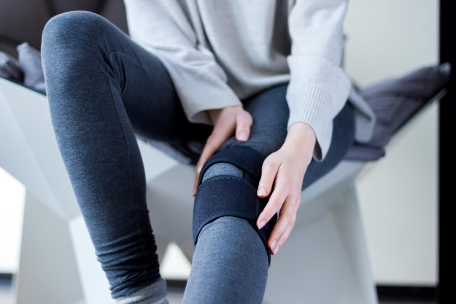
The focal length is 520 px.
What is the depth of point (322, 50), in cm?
89.6
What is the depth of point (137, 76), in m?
0.85
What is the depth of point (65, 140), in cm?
72.7
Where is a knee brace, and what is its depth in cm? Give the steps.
Position in the image: (232, 192)
Opposite edges: (235, 145), (269, 264)
Span in the image = √((269 − 235)² + (264 − 145)²) = 124 px
Actual span ≈ 16.5 cm
Distance from the camera = focal length × actual span / span in the image = 520 × 16.5 / 124 = 69.2 cm
